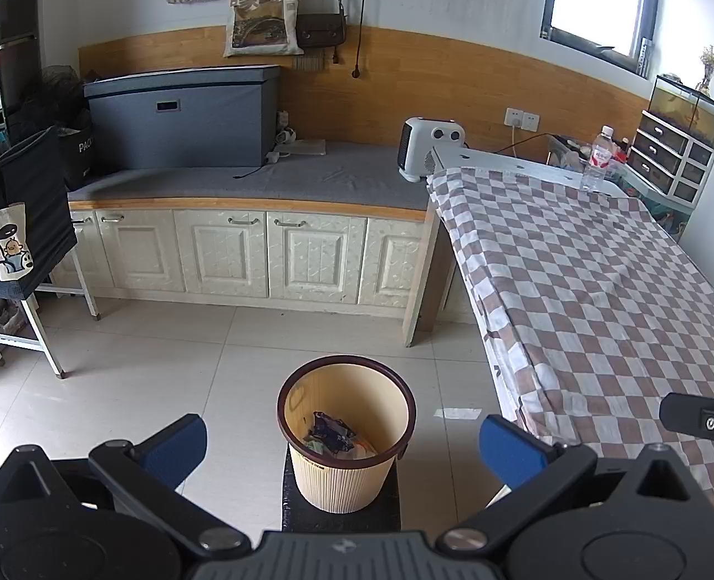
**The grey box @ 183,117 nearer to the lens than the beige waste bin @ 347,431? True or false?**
false

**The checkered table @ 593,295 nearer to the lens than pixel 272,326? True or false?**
true

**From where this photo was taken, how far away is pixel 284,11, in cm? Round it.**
Around 133 cm.

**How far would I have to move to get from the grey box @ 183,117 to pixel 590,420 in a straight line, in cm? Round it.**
Just about 150 cm.

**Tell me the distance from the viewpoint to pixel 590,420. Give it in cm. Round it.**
Roughly 42 cm.

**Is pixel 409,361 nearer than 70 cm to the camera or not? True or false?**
false

